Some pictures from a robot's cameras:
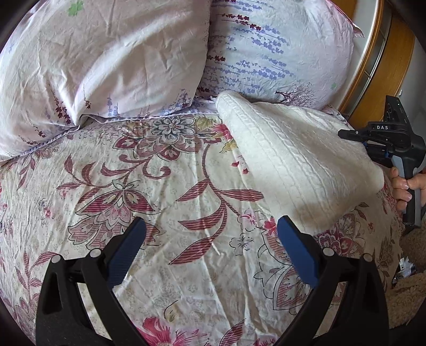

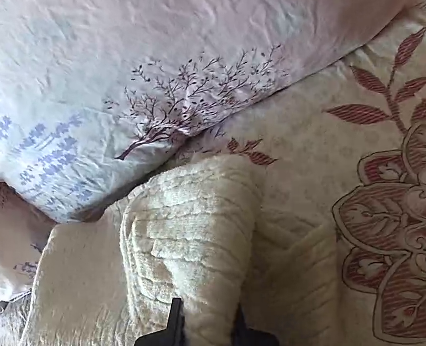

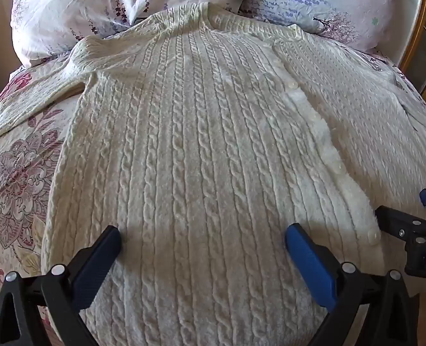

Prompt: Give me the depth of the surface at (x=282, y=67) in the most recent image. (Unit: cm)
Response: 20

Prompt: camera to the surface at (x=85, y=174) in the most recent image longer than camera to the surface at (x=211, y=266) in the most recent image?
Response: Yes

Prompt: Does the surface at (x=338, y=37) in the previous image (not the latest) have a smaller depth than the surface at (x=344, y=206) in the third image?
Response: No

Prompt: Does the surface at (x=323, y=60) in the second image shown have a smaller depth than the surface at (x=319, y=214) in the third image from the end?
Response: No

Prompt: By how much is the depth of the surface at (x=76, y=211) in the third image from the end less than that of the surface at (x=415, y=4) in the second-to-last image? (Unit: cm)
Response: 6

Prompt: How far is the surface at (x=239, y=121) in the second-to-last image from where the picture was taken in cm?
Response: 24

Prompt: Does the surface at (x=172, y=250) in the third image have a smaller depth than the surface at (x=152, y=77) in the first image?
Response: Yes

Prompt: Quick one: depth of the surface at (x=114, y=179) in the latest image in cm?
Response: 12

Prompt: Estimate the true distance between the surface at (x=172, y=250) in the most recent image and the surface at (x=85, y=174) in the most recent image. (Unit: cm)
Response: 8

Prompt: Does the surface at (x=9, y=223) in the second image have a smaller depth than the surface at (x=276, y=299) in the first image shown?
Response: No

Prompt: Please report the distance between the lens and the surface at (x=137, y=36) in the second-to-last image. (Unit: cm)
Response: 16

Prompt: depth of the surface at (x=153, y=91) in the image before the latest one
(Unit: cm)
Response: 19

